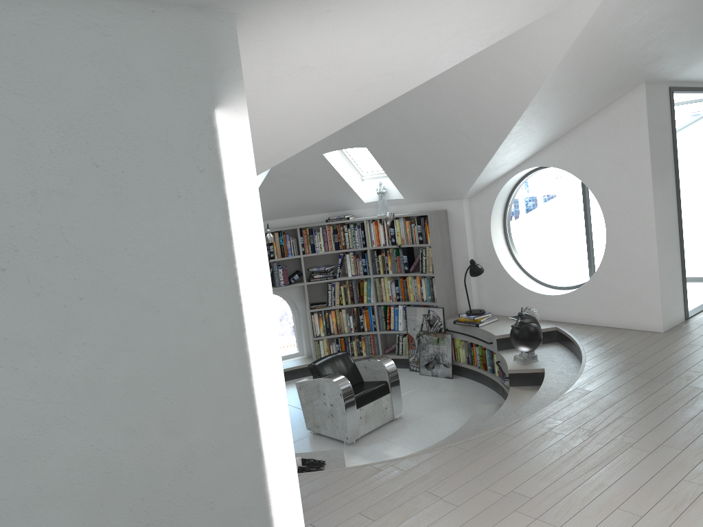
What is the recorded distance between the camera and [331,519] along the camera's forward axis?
338 cm

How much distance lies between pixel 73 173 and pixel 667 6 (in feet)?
13.5

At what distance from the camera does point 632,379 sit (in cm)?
491

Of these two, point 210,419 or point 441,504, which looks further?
point 441,504

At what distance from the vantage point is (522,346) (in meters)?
6.07

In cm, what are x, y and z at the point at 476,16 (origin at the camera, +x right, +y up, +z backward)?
(70, 129, -342)

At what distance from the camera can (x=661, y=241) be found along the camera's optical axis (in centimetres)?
601

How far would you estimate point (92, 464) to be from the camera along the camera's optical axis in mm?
2228

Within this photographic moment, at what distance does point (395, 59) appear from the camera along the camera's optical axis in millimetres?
3525

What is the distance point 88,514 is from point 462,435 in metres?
3.46

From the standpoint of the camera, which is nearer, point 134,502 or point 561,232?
point 134,502

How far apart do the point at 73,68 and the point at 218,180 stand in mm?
679

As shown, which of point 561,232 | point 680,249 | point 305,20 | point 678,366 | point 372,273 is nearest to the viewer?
point 305,20

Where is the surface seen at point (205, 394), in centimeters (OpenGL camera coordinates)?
(-60, -62, -251)

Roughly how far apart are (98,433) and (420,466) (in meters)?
2.25

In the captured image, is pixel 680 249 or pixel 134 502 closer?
pixel 134 502

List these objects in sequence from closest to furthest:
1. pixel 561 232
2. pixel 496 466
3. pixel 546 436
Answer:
pixel 496 466 < pixel 546 436 < pixel 561 232

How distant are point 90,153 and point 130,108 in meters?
0.23

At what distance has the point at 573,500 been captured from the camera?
327 cm

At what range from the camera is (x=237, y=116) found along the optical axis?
2.61 meters

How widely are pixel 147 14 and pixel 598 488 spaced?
10.7 ft

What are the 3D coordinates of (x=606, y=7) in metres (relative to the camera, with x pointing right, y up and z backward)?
(1.66, 1.54, -3.95)

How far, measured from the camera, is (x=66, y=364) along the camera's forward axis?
2172 mm
